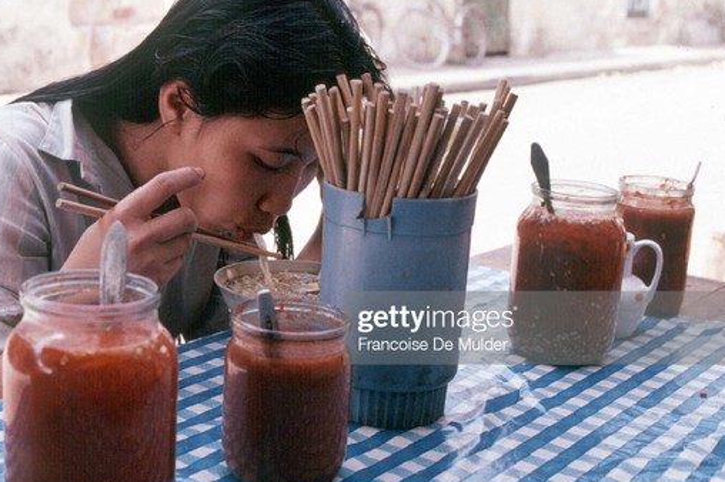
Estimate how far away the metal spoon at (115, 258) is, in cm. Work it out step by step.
Opposite edges: (115, 221), (111, 304)
Actual span across the view ≈ 7.6 cm
Span in pixels = √((115 - 111)² + (304 - 221)²) = 83 px
Focal length ≈ 1080 px
Depth = focal length · actual span / span in pixels = 1080 · 7.6 / 83 = 98.9 cm
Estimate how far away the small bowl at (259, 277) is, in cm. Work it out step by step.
Opposite edges: (217, 287), (320, 273)
Actual span across the view ≈ 16.1 cm
Span in pixels = √((320 - 217)² + (287 - 273)²) = 104 px
Depth = focal length · actual span / span in pixels = 1080 · 16.1 / 104 = 167.2 cm
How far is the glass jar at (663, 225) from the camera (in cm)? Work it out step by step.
Opposite edges: (657, 176), (657, 317)
Actual span across the view ≈ 24.5 cm
Span in pixels = 317 - 176 = 141 px
Depth = focal length · actual span / span in pixels = 1080 · 24.5 / 141 = 187.7 cm
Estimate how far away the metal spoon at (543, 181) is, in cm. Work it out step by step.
Opposite edges: (535, 142), (549, 212)
Actual span across the view ≈ 10.5 cm
Span in pixels = √((549 - 535)² + (212 - 142)²) = 71 px
Depth = focal length · actual span / span in pixels = 1080 · 10.5 / 71 = 159.7 cm
